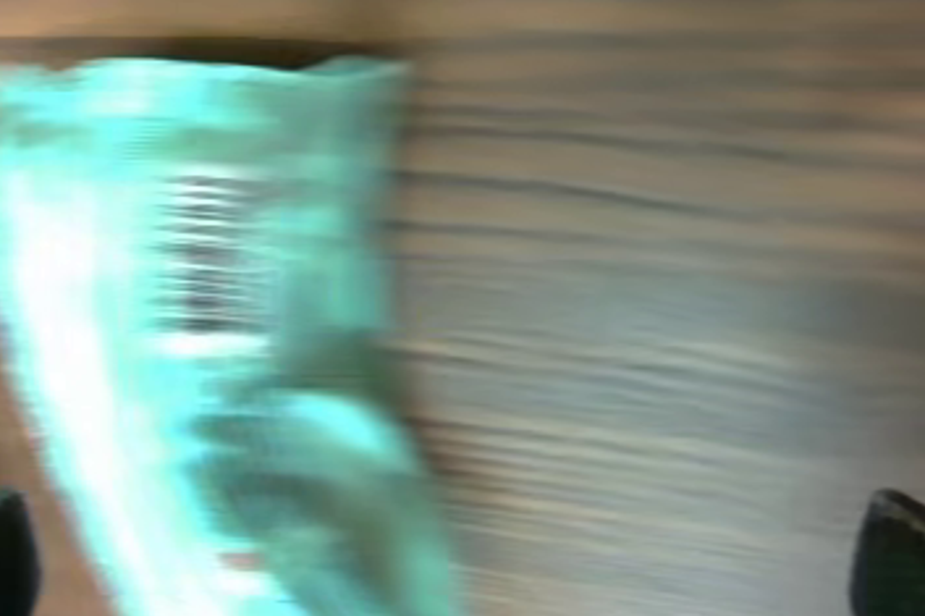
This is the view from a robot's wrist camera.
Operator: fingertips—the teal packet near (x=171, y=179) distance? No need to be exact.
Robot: ~6 centimetres
